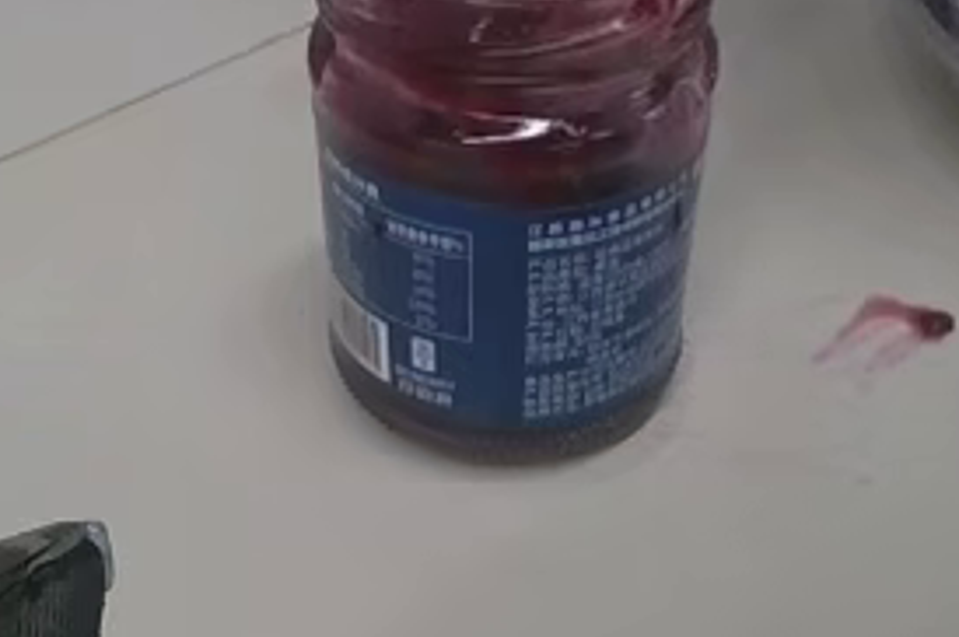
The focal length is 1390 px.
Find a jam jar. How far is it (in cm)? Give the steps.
Location: (509, 134)
Endpoints: (320, 148), (701, 148)
Size in pixels = 701 - 320 = 381 px
Real size ≈ 5.2 cm
Depth = focal length · real size / size in pixels = 1390 · 5.2 / 381 = 19.0 cm
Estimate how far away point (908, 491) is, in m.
0.214
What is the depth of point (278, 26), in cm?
31.4
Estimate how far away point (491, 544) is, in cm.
20.6
